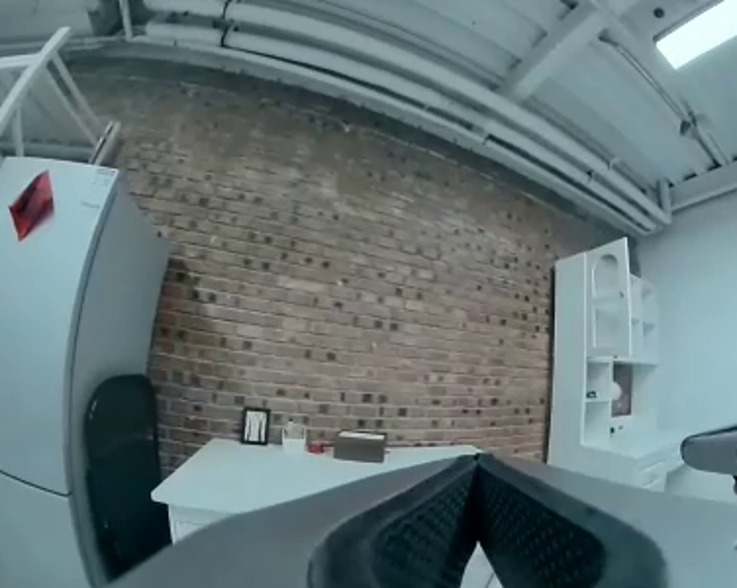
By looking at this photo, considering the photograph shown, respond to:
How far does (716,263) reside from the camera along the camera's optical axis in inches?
48.42

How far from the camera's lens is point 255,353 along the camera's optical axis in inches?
50.84

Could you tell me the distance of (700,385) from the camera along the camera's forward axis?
120.1 cm

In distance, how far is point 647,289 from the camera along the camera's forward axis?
5.038 feet

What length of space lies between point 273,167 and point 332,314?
76.7 cm

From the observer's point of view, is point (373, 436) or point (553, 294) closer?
point (373, 436)

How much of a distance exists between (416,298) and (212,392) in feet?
3.309

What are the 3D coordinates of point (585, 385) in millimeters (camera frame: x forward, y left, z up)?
(1238, -1126, -495)

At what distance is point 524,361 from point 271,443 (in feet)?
4.539

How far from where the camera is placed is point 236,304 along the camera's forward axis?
4.304ft

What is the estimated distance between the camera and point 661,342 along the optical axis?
1.599 meters

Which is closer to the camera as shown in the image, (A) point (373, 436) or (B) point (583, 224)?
(A) point (373, 436)

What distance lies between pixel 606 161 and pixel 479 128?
123.5 cm

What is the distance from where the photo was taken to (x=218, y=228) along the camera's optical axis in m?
1.350

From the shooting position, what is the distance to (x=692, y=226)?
145.2 cm

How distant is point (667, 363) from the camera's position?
4.957ft

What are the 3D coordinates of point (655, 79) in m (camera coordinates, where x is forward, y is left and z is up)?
(0.982, -1.531, 1.355)

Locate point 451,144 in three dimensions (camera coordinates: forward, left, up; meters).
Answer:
(1.699, -0.468, 0.946)

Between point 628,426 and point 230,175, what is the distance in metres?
2.858

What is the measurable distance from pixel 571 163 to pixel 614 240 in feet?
3.138

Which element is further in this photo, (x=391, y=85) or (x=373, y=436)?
(x=391, y=85)
